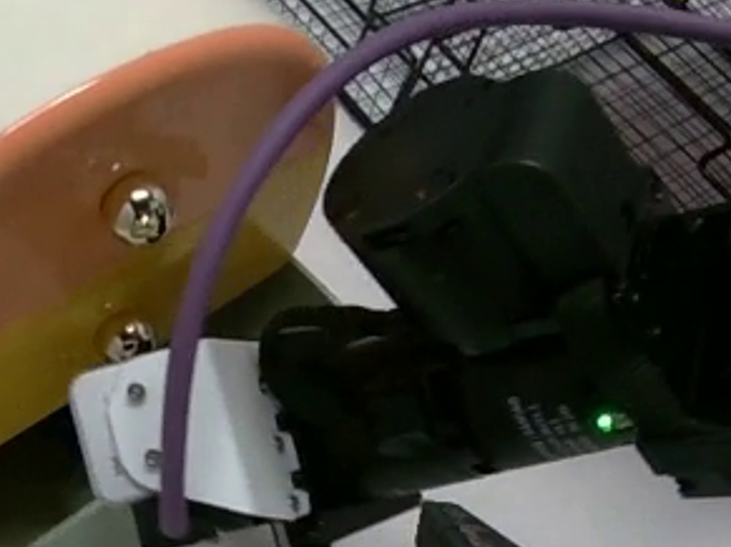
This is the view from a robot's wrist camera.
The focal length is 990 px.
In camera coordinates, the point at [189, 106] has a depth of 30.3cm.
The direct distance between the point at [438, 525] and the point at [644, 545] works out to 43.6cm.
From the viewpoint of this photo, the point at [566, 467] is 54.6cm away.
